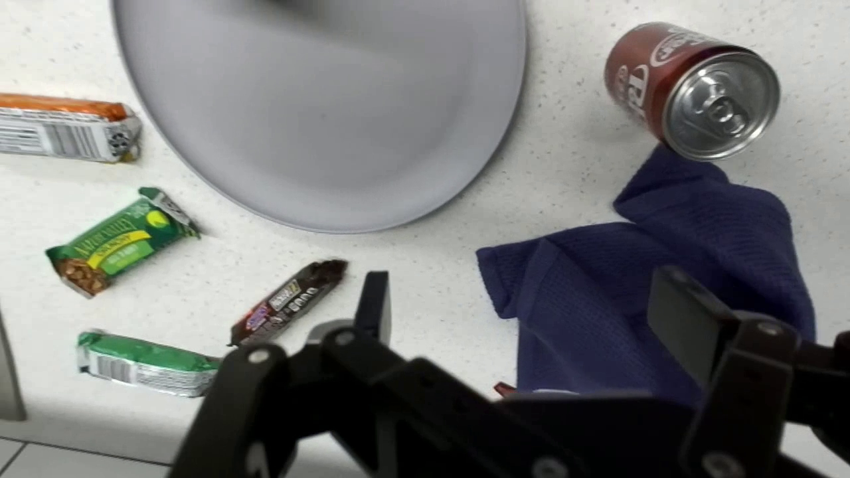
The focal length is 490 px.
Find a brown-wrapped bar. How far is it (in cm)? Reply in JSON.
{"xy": [289, 301], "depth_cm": 40.7}
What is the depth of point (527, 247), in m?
0.385
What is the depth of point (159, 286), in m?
0.433
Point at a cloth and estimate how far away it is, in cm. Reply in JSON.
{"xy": [591, 312], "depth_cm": 35.1}
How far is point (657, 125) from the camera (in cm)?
24.1
